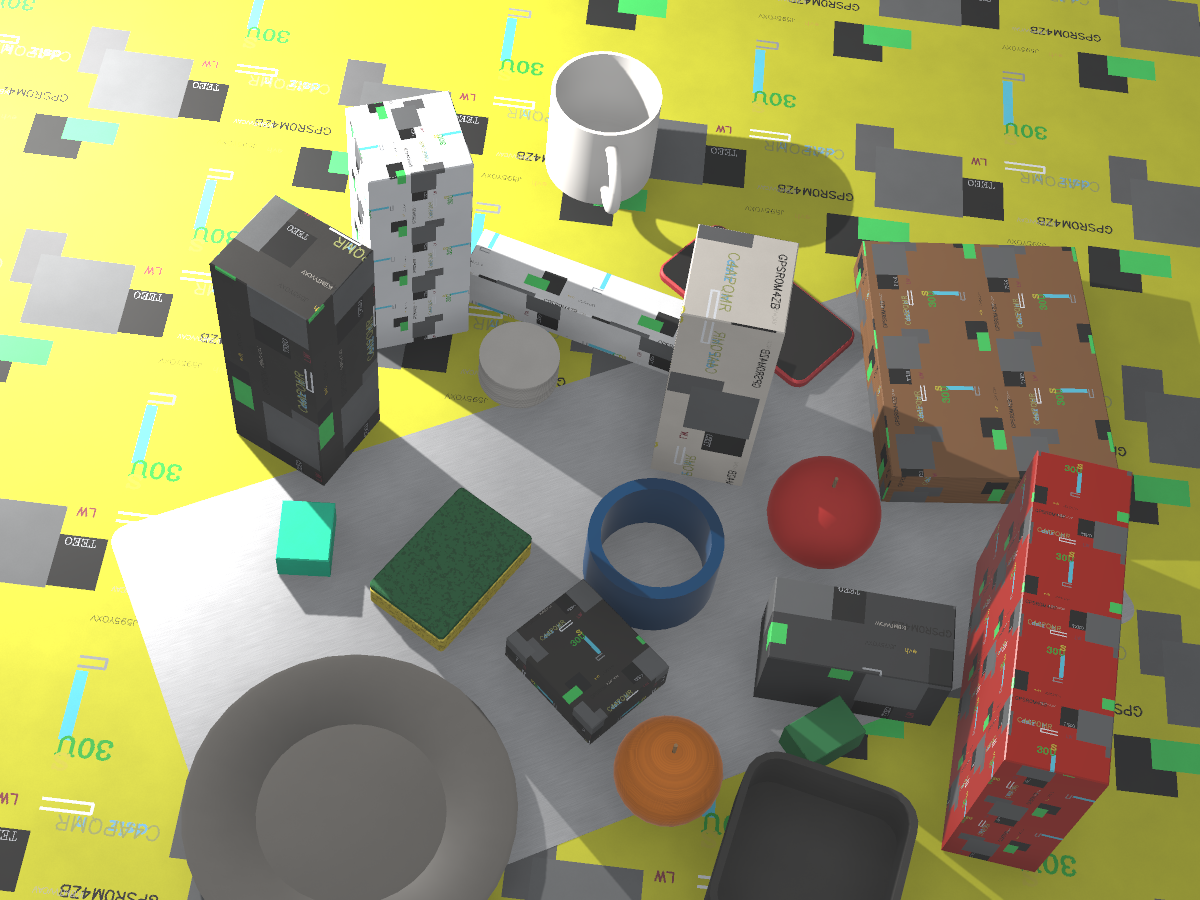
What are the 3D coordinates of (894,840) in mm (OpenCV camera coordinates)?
(192, 255, 1220)

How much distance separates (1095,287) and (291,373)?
2.128 feet

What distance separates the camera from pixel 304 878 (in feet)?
3.85

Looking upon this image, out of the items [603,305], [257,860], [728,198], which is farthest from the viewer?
[728,198]

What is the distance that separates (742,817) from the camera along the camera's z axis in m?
1.22

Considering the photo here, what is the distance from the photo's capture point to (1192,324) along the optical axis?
1.46 metres

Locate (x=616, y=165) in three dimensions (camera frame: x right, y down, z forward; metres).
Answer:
(0.012, -0.214, 1.407)

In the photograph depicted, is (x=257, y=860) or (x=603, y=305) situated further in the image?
(x=603, y=305)

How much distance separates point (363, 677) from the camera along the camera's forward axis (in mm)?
1239

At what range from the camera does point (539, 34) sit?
61.68 inches

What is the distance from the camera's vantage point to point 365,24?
1557 millimetres

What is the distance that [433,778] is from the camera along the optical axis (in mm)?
1215

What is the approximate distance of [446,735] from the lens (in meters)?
1.23

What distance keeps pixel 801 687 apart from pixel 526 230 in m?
0.44

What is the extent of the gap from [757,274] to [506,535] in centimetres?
25.2

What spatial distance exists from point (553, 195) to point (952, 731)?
524 mm

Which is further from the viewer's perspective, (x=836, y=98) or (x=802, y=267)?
(x=836, y=98)
